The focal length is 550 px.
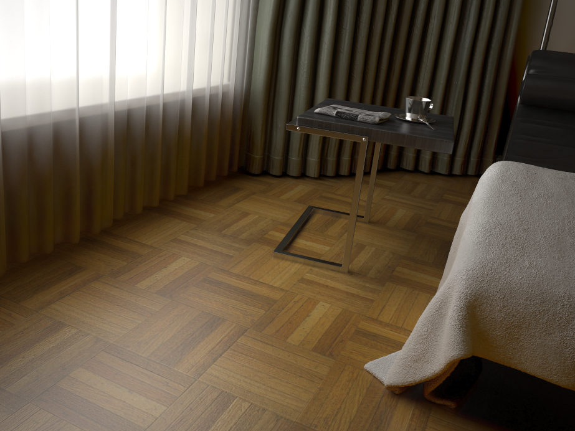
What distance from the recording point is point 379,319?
1693mm

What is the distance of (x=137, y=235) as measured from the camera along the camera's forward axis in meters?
2.05

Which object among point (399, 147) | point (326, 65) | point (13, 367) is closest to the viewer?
point (13, 367)

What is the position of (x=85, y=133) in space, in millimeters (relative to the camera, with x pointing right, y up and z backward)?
(-677, 274, -1815)

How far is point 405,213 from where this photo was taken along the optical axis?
259cm

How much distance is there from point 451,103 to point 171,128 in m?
1.72

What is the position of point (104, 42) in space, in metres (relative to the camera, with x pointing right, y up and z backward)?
(-0.60, 0.57, -1.75)

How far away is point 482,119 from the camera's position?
3183 mm

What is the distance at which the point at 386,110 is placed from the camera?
215cm

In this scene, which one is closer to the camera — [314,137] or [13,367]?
[13,367]

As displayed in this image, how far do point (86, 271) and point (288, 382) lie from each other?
0.79m

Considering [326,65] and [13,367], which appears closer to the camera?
[13,367]

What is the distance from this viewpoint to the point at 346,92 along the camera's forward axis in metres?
2.85

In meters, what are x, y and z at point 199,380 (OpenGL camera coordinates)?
(-0.21, -0.39, -1.34)

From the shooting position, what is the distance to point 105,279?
68.1 inches

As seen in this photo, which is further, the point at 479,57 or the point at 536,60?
the point at 479,57

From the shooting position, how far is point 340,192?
2.79 m

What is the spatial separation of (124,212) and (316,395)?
1149 mm

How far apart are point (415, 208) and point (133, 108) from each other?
142cm

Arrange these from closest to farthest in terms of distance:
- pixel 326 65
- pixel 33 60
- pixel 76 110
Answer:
pixel 33 60 < pixel 76 110 < pixel 326 65

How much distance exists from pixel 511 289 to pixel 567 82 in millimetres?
1386

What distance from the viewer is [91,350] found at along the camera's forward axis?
1.40 metres

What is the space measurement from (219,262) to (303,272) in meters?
0.29
